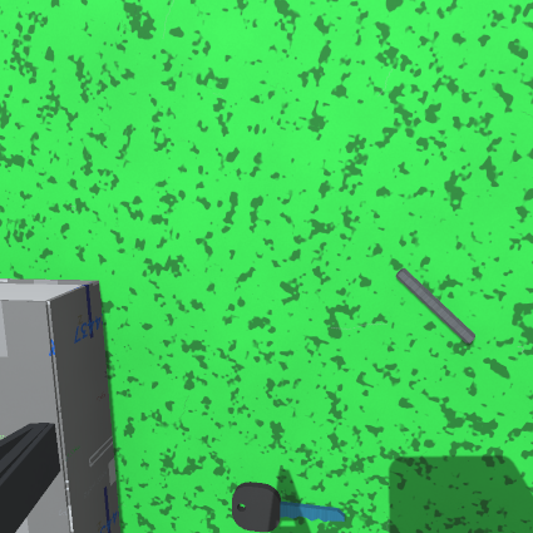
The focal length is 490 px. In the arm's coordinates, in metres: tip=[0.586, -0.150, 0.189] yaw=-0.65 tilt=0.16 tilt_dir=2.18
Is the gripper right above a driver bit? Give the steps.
Driver bit: at (435, 305)
Spot straight below the gripper: (347, 277)
Error right in the image ~ 0.034 m
Error up in the image ~ -0.009 m
Image right, in the arm's axes = (cos(yaw), sin(yaw)) = (cos(-0.65), sin(-0.65)) = (0.796, -0.605)
Image up, in the arm's axes = (-sin(yaw), cos(yaw)) = (0.605, 0.796)
Move = error right * image right + error up * image up = 0.034 * (0.796, -0.605) + (-0.009) * (0.605, 0.796) = (0.022, -0.028) m
Target = tip + move = (0.586, -0.150) + (0.022, -0.028) = (0.608, -0.178) m
Distance to move = sqrt(0.022**2 + (-0.028)**2) = 0.036 m
Lined up (within 0.02 m)? 0.036 >= 0.02, so no
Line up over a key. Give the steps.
Key: at (271, 508)
Spot straight below the gripper: (347, 277)
Error right in the image ~ -0.031 m
Error up in the image ~ -0.104 m
Image right, in the arm's axes = (cos(yaw), sin(yaw)) = (cos(-0.65), sin(-0.65)) = (0.796, -0.605)
Image up, in the arm's axes = (-sin(yaw), cos(yaw)) = (0.605, 0.796)
Move = error right * image right + error up * image up = -0.031 * (0.796, -0.605) + (-0.104) * (0.605, 0.796) = (-0.088, -0.064) m
Target = tip + move = (0.586, -0.150) + (-0.088, -0.064) = (0.498, -0.214) m
Distance to move = sqrt((-0.088)**2 + (-0.064)**2) = 0.109 m
Lined up before moving (within 0.02 m)? 0.109 >= 0.02, so no
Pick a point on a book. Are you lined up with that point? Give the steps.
Book: at (8, 386)
Spot straight below the gripper: (347, 277)
Error right in the image ~ -0.127 m
Error up in the image ~ -0.040 m
Image right, in the arm's axes = (cos(yaw), sin(yaw)) = (cos(-0.65), sin(-0.65)) = (0.796, -0.605)
Image up, in the arm's axes = (-sin(yaw), cos(yaw)) = (0.605, 0.796)
Move = error right * image right + error up * image up = -0.127 * (0.796, -0.605) + (-0.040) * (0.605, 0.796) = (-0.125, 0.045) m
Target = tip + move = (0.586, -0.150) + (-0.125, 0.045) = (0.461, -0.105) m
Distance to move = sqrt((-0.125)**2 + 0.045**2) = 0.133 m
Lined up (within 0.02 m)? 0.133 >= 0.02, so no
